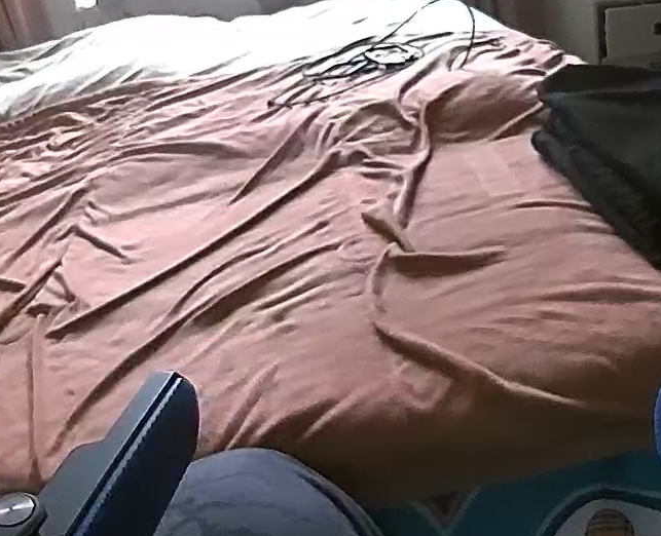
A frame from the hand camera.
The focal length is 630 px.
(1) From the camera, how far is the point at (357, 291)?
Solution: 469 mm
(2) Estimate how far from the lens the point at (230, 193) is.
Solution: 660 mm
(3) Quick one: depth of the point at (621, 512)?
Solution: 404 mm
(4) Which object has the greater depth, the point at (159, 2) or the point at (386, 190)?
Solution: the point at (159, 2)
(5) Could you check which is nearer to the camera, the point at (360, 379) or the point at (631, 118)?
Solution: the point at (360, 379)
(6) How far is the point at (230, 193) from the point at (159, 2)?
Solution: 1135 mm
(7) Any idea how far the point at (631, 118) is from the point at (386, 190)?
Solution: 231 mm
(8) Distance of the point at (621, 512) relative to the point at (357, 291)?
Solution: 247 mm
